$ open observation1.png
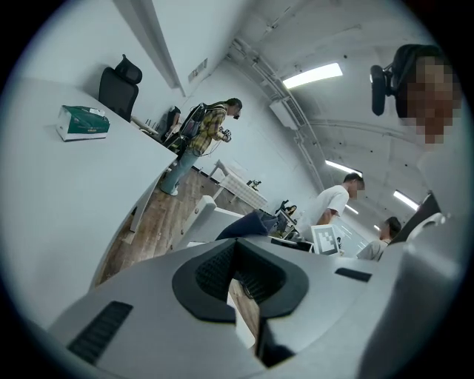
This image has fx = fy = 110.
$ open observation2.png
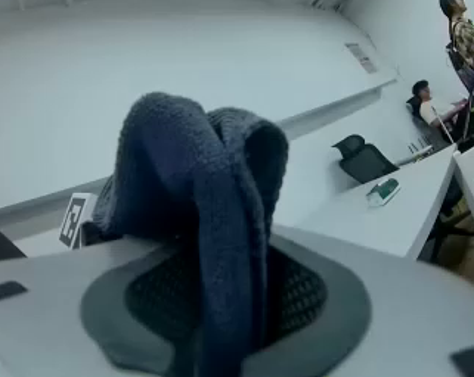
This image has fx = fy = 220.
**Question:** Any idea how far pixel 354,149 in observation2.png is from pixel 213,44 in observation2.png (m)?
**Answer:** 1.50

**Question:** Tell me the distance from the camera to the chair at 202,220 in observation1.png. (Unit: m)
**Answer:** 0.22

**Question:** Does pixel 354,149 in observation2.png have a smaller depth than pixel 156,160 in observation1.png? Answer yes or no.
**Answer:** No.

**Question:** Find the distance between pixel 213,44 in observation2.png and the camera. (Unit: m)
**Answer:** 1.56

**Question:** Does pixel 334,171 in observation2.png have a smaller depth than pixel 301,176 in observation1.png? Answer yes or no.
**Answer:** Yes.

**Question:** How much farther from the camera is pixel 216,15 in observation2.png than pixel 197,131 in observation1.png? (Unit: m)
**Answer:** 0.49

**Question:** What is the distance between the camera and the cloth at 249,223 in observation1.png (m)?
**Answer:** 0.17

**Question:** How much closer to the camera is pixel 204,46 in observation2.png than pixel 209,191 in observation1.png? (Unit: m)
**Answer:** 0.96

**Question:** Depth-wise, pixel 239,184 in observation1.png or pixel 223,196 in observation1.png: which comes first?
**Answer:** pixel 239,184 in observation1.png

